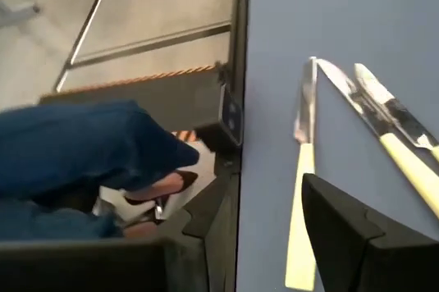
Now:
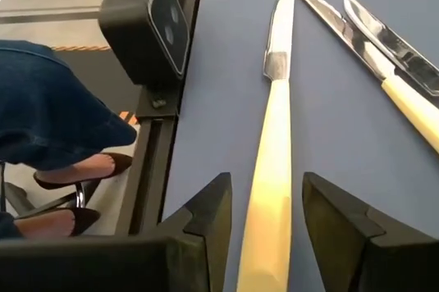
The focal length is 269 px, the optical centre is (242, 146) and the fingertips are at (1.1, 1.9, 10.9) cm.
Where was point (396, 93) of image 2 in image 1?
[389, 147]
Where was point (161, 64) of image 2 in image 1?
[227, 141]
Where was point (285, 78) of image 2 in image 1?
[310, 142]
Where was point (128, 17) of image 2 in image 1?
[209, 123]
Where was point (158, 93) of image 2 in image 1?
[226, 156]
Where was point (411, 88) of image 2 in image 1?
[400, 142]
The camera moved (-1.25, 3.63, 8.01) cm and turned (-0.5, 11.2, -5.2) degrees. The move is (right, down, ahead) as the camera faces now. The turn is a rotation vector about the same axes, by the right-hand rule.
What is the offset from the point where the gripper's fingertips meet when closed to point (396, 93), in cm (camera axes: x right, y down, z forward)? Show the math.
Same point in image 1: (389, 147)
Lens distortion: small
Corrected for the turn = (389, 147) rotated by (0.5, -11.2, 5.2) degrees = (326, 155)
Parallax in x = 326 − 396 = -70 px
Pixels from centre = 326 − 242 = 84 px
Depth = (focal length × move right − pixels from centre × move ahead) / parallax = (269 × (-1.25) − 84 × 8.01) / (-70) = (-336.25 − 672.84) / (-70) = -1009.09 / (-70) = 14.4 cm
Right of the camera ≈ 8.4 cm
Down from the camera ≈ -2.9 cm
From the fingertips = (right, down, depth) − fingertips = (8.4, -2.9, 14.4) − (1.1, 1.9, 10.9) = (7.3, -4.8, 3.5) cm
Between the fingers? no
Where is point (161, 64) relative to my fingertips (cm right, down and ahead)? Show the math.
Same point in image 1: (227, 141)
Lens distortion: small
Corrected for the turn = (227, 141) rotated by (0.5, -11.2, 5.2) degrees = (174, 135)
Parallax in y = 135 − 64 = 71 px
Pixels from centre = 135 − 146 = -11 px
Depth = (focal length × move down − pixels from centre × move ahead) / parallax = (269 × 3.63 − (-11) × 8.01) / 71 = (976.47 − (-88.11)) / 71 = 1064.58 / 71 = 15.0 cm
Right of the camera = (x − centre x) × depth / focal length = (161 − 242) × 15.0 / 269 = -4.5 cm
Down from the camera = (y − centre y) × depth / focal length = (64 − 146) × 15.0 / 269 = -4.6 cm
From the fingertips = (right, down, depth) − fingertips = (-4.5, -4.6, 15.0) − (1.1, 1.9, 10.9) = (-5.6, -6.5, 4.1) cm
Between the fingers? no
